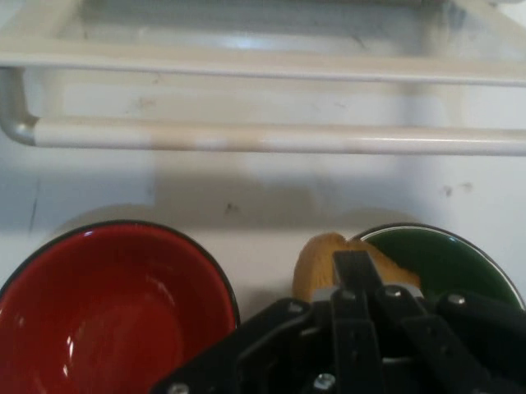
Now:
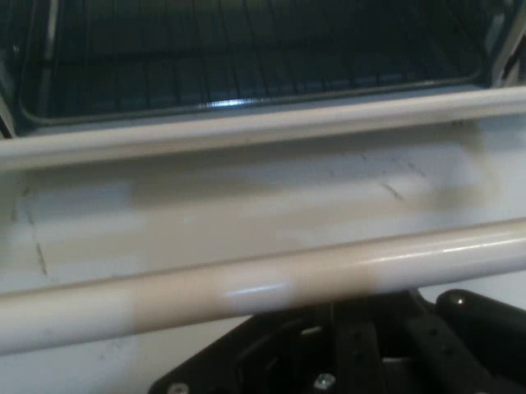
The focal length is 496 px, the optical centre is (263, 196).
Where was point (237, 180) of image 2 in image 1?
[241, 16]
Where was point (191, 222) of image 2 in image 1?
[201, 40]
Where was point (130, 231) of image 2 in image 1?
[154, 39]
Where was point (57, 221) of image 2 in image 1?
[100, 22]
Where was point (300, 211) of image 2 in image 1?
[285, 46]
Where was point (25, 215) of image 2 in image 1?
[75, 14]
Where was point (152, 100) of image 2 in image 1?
out of view
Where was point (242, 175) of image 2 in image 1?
[245, 12]
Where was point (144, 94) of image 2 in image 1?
out of view
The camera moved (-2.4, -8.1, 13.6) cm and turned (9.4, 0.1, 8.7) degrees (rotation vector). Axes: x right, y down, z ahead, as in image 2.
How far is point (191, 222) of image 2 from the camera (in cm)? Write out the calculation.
In image 1: (201, 40)
Lens distortion: small
Corrected for the turn = (201, 40) rotated by (-9.4, -0.1, -8.7) degrees = (186, 136)
Parallax in y = 136 - 222 = -86 px
Pixels from centre = 136 - 196 = -60 px
Depth = (focal length * move down - pixels from centre * move ahead) / parallax = (496 * (-8.1) - (-60) * 13.6) / (-86) = (-4017.6 - (-816)) / (-86) = -3201.6 / (-86) = 37.2 cm
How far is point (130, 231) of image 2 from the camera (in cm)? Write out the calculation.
In image 1: (154, 39)
Lens distortion: small
Corrected for the turn = (154, 39) rotated by (-9.4, -0.1, -8.7) degrees = (141, 142)
Parallax in y = 142 - 231 = -89 px
Pixels from centre = 142 - 196 = -54 px
Depth = (focal length * move down - pixels from centre * move ahead) / parallax = (496 * (-8.1) - (-54) * 13.6) / (-89) = (-4017.6 - (-734.4)) / (-89) = -3283.2 / (-89) = 36.9 cm
